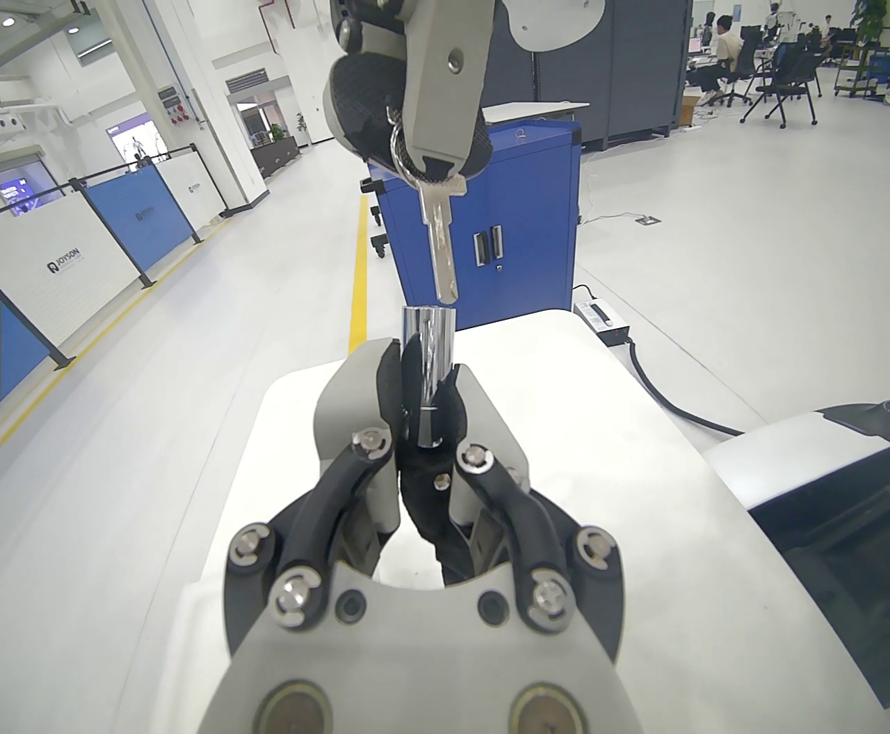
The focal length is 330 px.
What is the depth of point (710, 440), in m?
0.983
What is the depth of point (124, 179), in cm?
356.3
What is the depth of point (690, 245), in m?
1.881
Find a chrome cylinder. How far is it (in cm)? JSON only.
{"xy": [427, 327], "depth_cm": 11.6}
